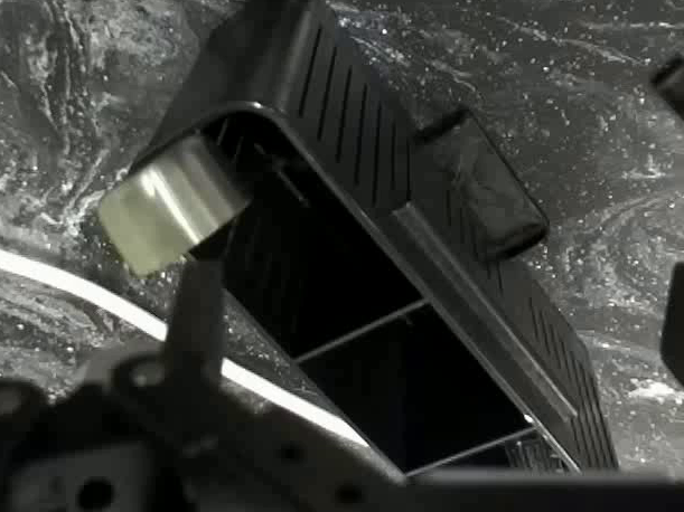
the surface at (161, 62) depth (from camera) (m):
0.353
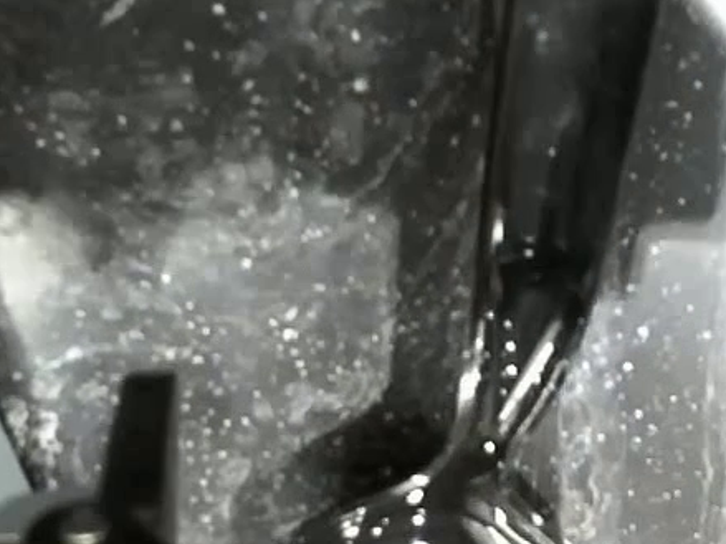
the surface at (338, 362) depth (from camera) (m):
0.212
